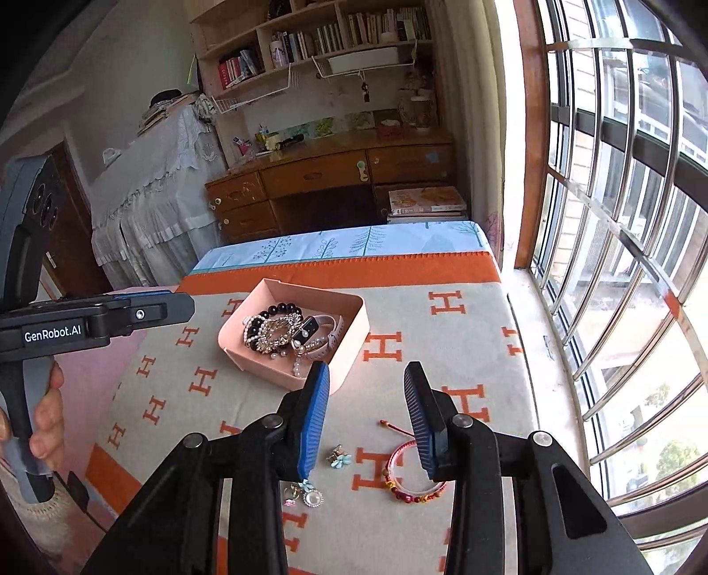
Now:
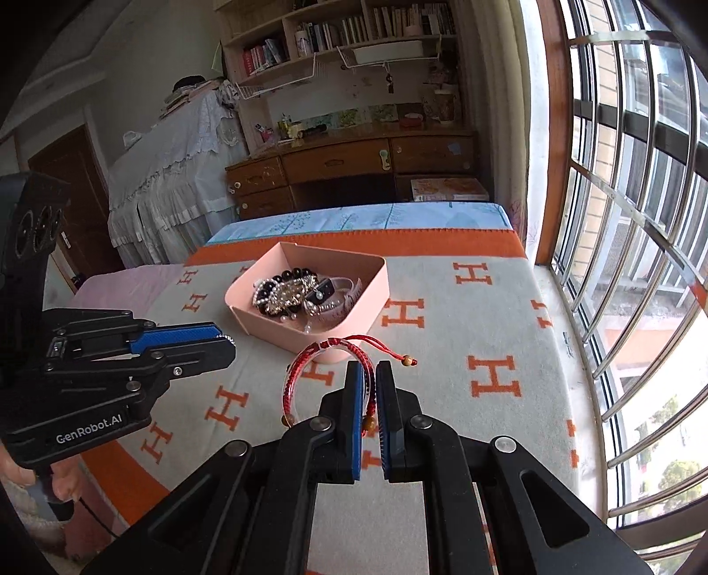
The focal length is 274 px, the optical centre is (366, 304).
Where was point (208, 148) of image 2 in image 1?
[187, 164]
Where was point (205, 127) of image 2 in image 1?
[183, 143]
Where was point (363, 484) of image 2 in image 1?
[353, 502]
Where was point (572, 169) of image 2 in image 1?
[549, 175]
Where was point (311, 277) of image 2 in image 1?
[296, 316]
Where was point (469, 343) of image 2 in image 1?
[442, 374]
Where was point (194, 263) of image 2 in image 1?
hidden
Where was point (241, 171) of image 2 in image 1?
[221, 187]
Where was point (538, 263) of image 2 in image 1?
[517, 267]
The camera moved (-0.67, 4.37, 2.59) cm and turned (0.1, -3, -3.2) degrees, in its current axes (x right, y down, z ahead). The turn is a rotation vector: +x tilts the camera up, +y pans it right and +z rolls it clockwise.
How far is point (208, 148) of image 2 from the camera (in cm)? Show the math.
In image 1: (187, 164)
Lens distortion: too large to triangulate
Depth by eye ≈ 109.6 cm
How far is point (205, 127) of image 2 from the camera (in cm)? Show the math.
In image 1: (183, 143)
Lens distortion: too large to triangulate
Depth by eye ≈ 103.5 cm
